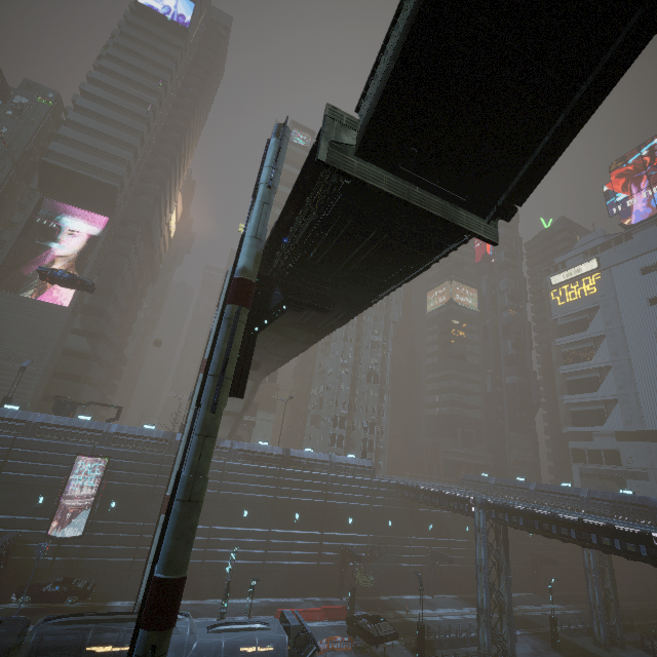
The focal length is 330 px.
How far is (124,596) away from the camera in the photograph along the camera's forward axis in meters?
28.5

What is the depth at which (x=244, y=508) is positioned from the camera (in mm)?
34219

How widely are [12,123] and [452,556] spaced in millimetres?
82516

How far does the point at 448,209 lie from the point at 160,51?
72147 millimetres

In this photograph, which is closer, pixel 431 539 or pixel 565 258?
pixel 431 539

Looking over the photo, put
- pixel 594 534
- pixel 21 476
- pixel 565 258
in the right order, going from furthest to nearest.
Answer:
pixel 565 258, pixel 21 476, pixel 594 534

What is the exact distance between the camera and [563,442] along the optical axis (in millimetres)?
76188

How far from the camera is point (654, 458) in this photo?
50.3m

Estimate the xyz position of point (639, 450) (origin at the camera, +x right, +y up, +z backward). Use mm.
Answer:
(49393, -19349, -52250)

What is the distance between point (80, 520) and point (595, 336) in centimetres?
8151

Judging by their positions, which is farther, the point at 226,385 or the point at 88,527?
the point at 88,527

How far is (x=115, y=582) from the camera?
28.6 meters

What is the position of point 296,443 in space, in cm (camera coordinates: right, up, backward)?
(-671, -2397, -6819)

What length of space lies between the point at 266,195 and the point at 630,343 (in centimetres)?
7070

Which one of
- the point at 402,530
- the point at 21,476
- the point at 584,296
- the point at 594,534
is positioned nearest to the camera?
the point at 594,534

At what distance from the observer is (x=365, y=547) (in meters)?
37.9

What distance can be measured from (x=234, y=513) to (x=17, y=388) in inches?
1152

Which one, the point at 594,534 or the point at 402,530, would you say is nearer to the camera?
the point at 594,534

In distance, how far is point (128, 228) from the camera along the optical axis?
5169 cm

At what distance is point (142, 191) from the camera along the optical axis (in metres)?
53.9

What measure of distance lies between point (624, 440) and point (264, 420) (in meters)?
61.9

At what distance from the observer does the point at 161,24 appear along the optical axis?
189 feet

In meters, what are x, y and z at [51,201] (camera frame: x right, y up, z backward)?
(-43.27, 19.83, -51.38)
